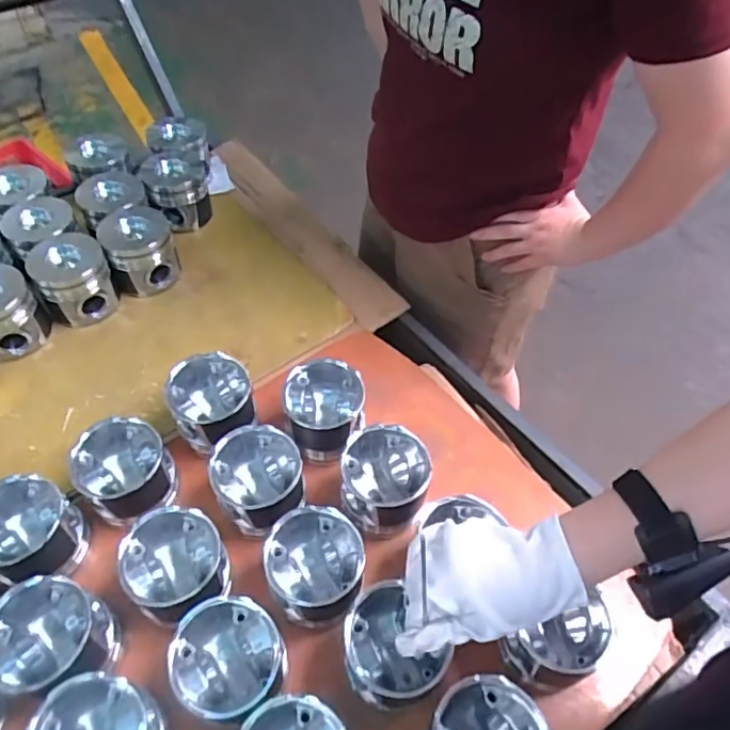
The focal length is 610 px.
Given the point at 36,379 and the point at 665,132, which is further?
the point at 36,379

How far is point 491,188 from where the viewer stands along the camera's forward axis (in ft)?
2.325

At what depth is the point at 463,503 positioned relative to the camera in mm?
602

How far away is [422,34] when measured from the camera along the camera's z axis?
61.9cm

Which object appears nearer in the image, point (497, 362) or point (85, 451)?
point (85, 451)

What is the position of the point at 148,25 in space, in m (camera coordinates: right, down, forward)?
(-0.706, -1.110, 1.978)

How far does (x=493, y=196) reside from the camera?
0.722 m

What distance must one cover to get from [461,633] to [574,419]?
133.5cm

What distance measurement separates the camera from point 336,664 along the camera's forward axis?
1.952 feet

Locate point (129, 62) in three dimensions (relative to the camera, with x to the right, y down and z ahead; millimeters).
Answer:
(-887, -1140, 2282)

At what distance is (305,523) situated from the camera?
0.601 m

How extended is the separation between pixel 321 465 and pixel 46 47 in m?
2.135

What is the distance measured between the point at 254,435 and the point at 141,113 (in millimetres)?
1887

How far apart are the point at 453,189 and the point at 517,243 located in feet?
0.381

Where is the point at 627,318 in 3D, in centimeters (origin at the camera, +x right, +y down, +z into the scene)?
(77.2, -13.7, 178.4)

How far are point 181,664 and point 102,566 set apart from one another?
0.630 feet

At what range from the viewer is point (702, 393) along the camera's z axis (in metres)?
1.663

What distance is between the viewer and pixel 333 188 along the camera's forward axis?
1829 millimetres

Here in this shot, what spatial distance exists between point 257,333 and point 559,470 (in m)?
0.419

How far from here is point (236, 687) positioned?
0.537 meters

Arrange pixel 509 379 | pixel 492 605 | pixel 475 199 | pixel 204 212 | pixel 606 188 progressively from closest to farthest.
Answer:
pixel 492 605 < pixel 475 199 < pixel 204 212 < pixel 509 379 < pixel 606 188

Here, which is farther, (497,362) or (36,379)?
(497,362)

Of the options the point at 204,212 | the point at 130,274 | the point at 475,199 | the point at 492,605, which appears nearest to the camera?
the point at 492,605
